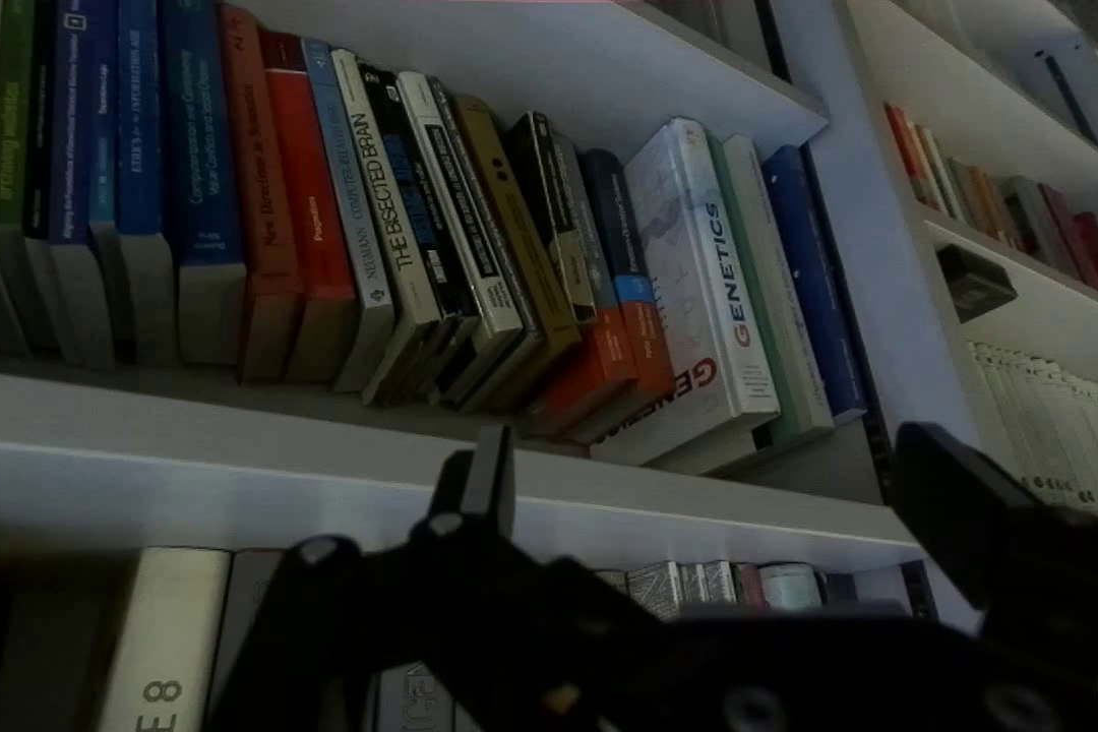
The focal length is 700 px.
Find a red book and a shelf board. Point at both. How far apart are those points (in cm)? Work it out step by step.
Red book: pixel (327, 328), depth ≈ 49.0 cm
Shelf board: pixel (1000, 133), depth ≈ 117.7 cm
Difference across the image ≈ 97.3 cm
Depth difference = 117.7 − 49.0 = 68.7 cm
Total distance = √(difference across the image² + depth difference²) = √(97.3² + 68.7²) = 119.1 cm
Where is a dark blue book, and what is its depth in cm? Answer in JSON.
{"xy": [784, 166], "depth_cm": 67.9}
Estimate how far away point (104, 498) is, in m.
0.27
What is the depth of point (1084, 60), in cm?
143.4
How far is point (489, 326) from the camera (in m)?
0.50
